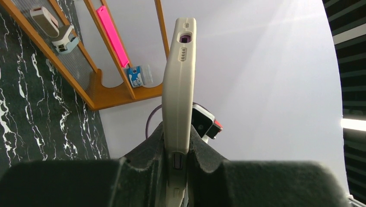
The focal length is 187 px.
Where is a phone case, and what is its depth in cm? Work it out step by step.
Pixel: (179, 86)
Endpoints: (162, 111), (191, 113)
Span in the image = √((191 − 162)² + (113 − 111)²) = 29 px
Actual span ≈ 1.3 cm
Depth = focal length × actual span ÷ span in the image = 187 × 1.3 ÷ 29 = 8.4 cm
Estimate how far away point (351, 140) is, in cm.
239.6
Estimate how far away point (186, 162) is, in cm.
9.6
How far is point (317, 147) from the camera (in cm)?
76.4
